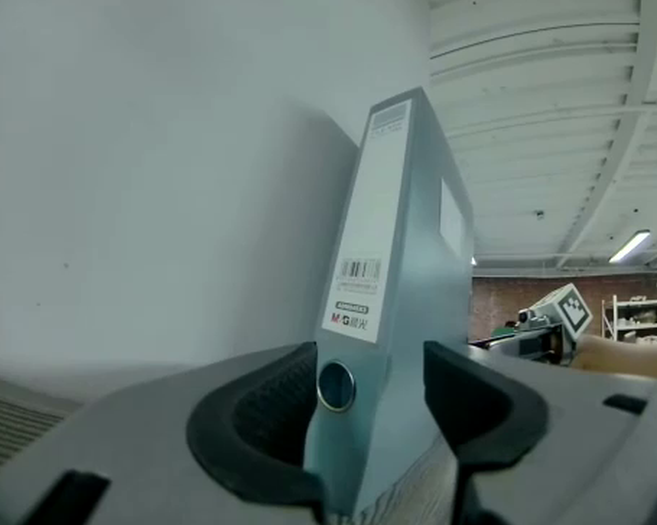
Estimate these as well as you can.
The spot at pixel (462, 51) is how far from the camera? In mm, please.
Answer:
About 804 millimeters
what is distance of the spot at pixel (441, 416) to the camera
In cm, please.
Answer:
About 7.4 centimeters
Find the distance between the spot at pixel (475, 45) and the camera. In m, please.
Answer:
About 0.731 meters
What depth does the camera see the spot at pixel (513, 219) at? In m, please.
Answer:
About 2.232 meters
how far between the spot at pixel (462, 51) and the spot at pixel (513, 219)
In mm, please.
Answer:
About 2351 millimeters
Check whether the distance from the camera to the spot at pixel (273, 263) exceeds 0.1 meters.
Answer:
Yep
